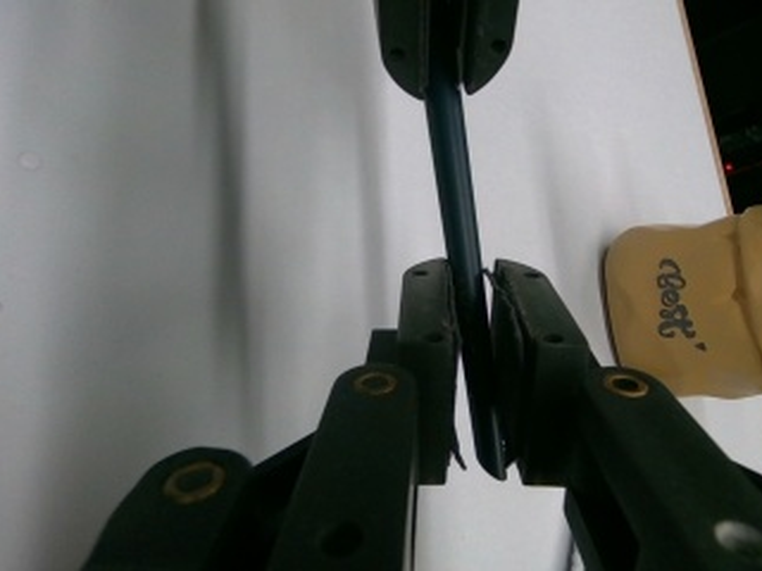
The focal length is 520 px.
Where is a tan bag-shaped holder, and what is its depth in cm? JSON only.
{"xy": [732, 324], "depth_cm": 19.2}
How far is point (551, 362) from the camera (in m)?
0.072
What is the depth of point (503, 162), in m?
0.208
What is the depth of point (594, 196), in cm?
25.5
